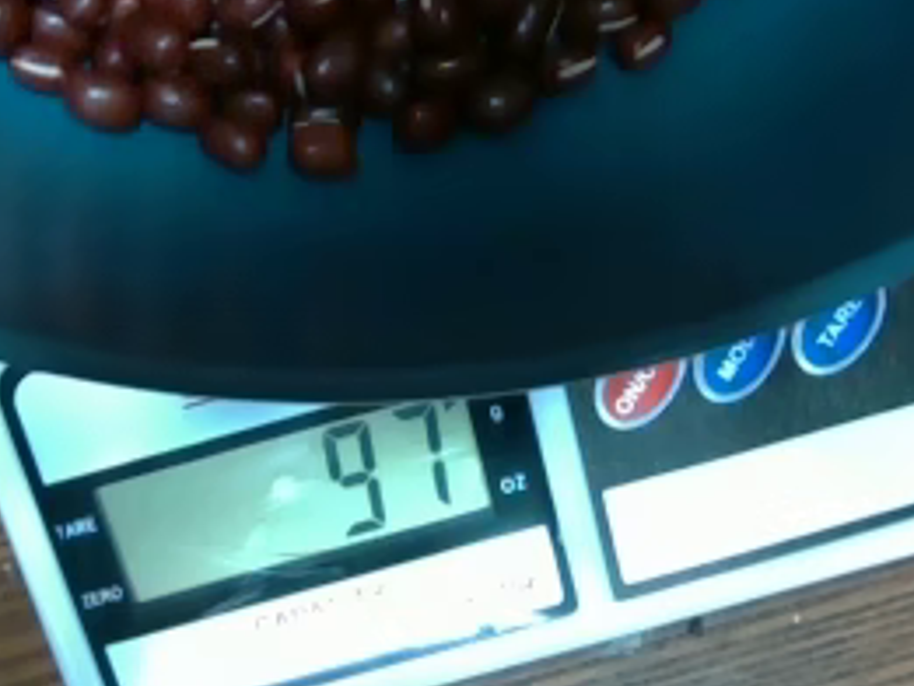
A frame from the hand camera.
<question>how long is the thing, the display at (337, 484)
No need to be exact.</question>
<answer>Around 5 cm.</answer>
